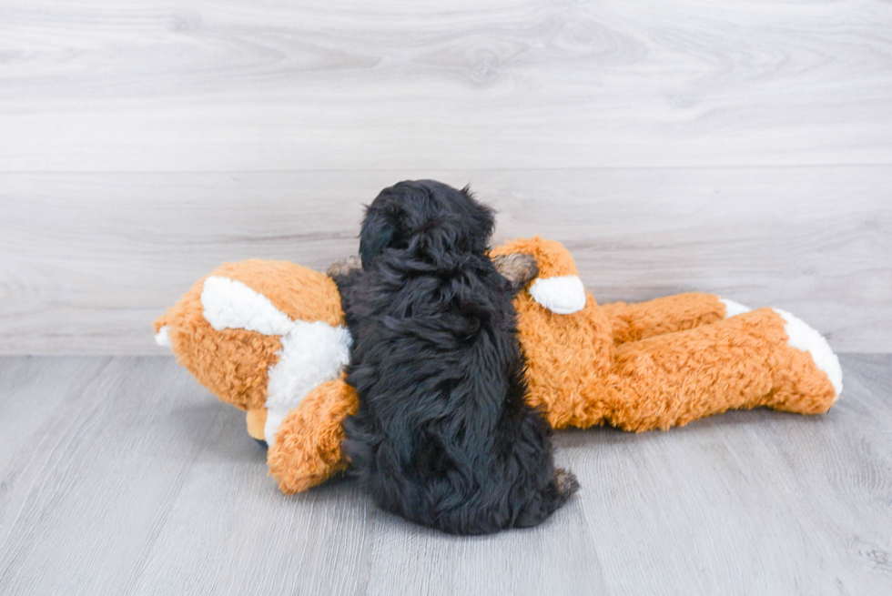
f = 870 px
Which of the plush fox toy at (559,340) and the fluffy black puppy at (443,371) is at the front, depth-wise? fluffy black puppy
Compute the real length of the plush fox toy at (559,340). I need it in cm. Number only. 53.7
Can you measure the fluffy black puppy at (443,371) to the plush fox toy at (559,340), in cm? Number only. 14.0
